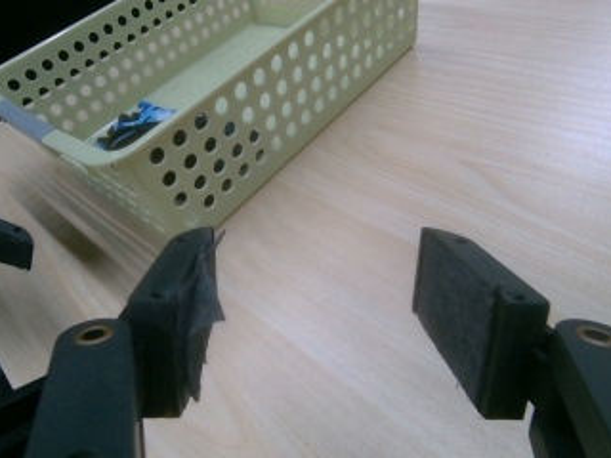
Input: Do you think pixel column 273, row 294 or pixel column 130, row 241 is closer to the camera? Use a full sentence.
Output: Measured from the camera, the closer of pixel column 273, row 294 and pixel column 130, row 241 is pixel column 273, row 294.
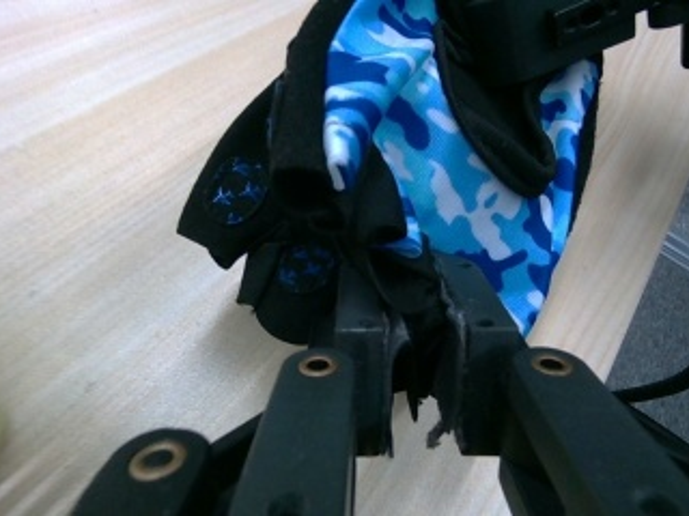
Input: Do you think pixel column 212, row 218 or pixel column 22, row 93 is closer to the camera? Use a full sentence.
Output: Measured from the camera, the closer of pixel column 212, row 218 and pixel column 22, row 93 is pixel column 212, row 218.
